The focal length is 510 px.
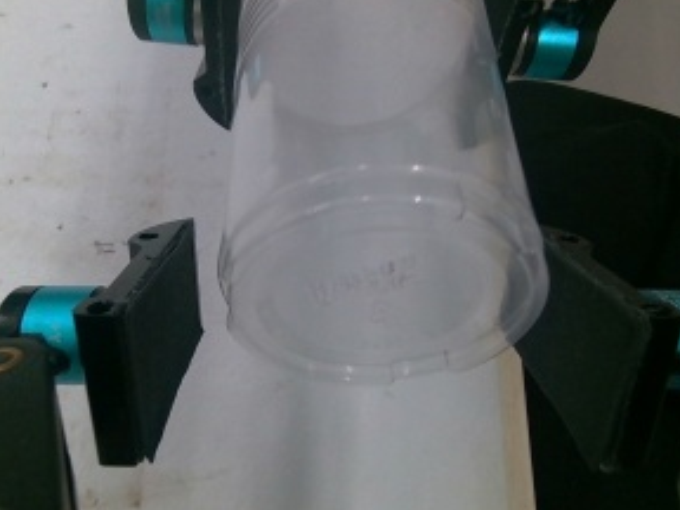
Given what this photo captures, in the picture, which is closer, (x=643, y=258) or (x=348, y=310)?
(x=348, y=310)

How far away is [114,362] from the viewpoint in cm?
7.2

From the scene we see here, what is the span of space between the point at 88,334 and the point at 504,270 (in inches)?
2.55

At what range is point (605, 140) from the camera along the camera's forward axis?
403 mm

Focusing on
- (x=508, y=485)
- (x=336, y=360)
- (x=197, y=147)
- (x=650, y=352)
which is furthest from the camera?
(x=197, y=147)

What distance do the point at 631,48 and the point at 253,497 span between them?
1.116m

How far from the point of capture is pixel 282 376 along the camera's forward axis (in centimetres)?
20.2

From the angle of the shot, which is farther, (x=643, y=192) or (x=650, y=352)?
(x=643, y=192)

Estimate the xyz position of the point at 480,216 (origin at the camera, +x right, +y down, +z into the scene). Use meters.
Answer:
(0.022, -0.006, 0.081)

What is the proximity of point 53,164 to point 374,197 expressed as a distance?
0.622 ft

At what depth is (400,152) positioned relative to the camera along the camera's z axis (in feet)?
0.270

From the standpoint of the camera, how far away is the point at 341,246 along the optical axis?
0.080 metres

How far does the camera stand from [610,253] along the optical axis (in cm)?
37.3

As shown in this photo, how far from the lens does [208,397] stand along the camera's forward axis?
196 mm

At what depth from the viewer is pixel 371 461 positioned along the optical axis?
0.198 m

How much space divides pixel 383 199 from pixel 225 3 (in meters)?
0.050

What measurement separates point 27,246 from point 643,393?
0.705ft

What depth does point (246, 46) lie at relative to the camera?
105 mm

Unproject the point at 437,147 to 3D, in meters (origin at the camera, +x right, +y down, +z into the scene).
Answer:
(0.016, -0.018, 0.085)

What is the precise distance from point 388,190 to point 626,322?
39 mm

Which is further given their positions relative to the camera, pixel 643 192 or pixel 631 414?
pixel 643 192

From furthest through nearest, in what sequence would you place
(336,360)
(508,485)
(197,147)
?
(197,147), (508,485), (336,360)

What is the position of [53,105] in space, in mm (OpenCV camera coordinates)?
(-129, -67, 220)
